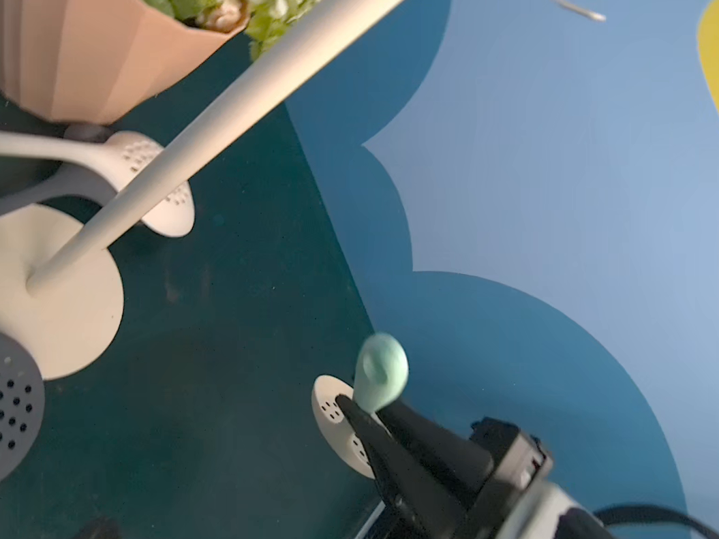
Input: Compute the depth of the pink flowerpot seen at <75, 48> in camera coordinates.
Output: Depth: 33.4 centimeters.
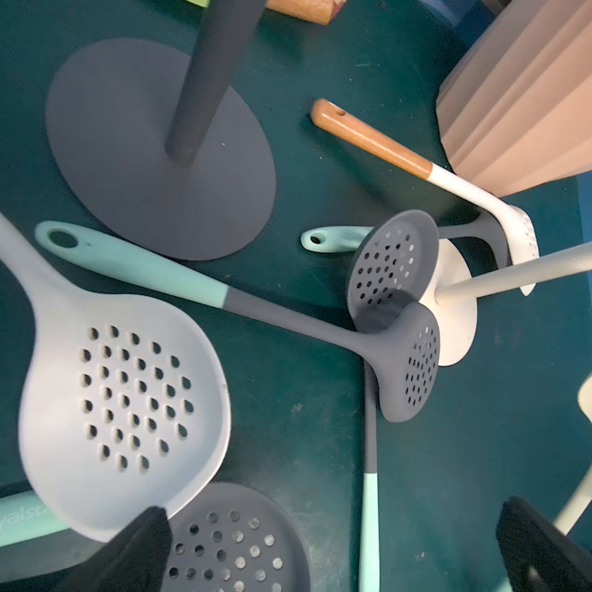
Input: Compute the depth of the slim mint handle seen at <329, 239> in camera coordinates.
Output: Depth: 27.5 centimeters.
